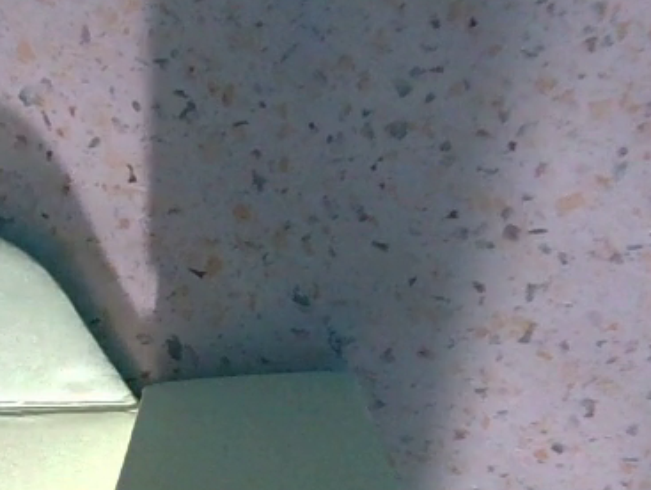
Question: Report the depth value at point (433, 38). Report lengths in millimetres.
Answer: ~123 mm.

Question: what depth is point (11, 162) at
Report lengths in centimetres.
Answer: ~12.0 cm.

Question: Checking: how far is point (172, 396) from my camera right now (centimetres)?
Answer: ~12.5 cm.

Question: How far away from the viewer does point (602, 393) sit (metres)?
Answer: ~0.145 m.

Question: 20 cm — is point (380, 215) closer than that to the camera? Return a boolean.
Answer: True

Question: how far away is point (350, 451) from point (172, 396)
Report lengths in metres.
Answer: ~0.038 m.

